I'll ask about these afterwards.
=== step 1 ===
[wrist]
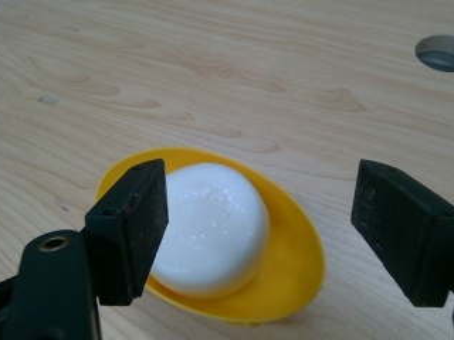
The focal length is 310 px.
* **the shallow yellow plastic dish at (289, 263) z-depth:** 5.8in
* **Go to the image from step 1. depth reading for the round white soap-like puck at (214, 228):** 5.6in
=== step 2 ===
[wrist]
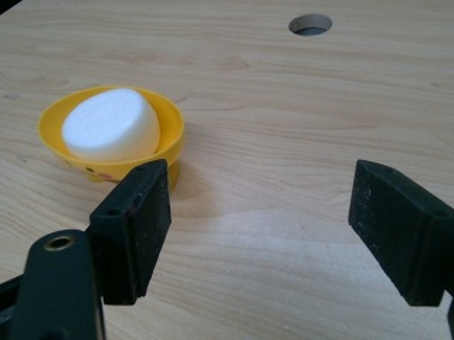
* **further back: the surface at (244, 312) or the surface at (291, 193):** the surface at (291, 193)
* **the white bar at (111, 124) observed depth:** 8.3in
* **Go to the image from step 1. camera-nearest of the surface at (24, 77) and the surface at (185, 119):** the surface at (185, 119)
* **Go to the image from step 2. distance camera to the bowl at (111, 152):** 8.1in
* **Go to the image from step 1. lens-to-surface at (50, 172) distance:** 10.0in
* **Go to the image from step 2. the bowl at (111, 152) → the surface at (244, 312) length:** 5.2in
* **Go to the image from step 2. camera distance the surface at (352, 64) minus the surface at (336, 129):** 1.9in
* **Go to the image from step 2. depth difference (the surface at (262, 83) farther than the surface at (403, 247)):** 9.0in
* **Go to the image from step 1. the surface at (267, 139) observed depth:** 9.4in
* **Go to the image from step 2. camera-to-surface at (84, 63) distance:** 15.6in
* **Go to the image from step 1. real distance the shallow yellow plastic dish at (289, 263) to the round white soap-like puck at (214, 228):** 1.6in
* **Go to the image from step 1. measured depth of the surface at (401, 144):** 8.7in
